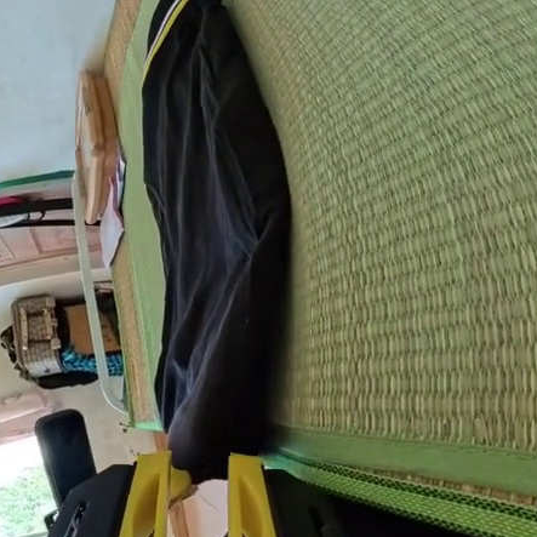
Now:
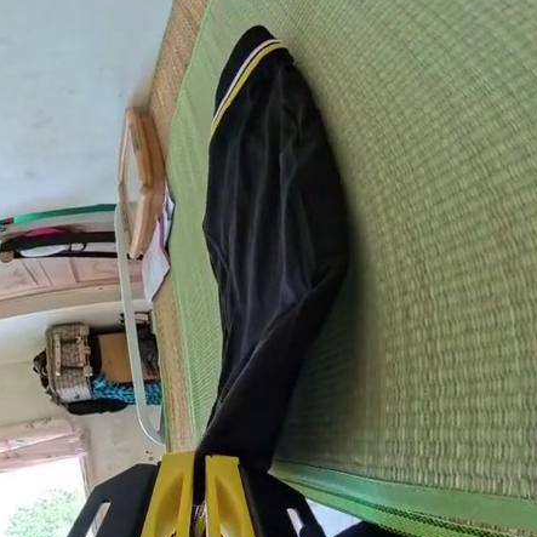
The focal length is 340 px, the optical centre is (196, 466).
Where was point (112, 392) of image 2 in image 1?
[81, 364]
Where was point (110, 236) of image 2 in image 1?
[68, 203]
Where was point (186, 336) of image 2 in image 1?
[139, 298]
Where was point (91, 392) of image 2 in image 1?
[60, 365]
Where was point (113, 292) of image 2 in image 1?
[76, 261]
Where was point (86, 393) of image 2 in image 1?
[56, 366]
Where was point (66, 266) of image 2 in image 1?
[27, 236]
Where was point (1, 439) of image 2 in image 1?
out of view
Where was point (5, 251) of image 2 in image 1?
out of view
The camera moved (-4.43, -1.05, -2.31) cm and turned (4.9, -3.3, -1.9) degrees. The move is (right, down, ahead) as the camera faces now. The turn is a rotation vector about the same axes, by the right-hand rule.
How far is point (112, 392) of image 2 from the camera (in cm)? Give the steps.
Match in image 1: (81, 364)
Lens distortion: too large to triangulate
Depth: about 237.1 cm
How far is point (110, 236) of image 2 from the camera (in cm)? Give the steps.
Match in image 1: (68, 203)
Lens distortion: too large to triangulate
Depth: about 109.3 cm
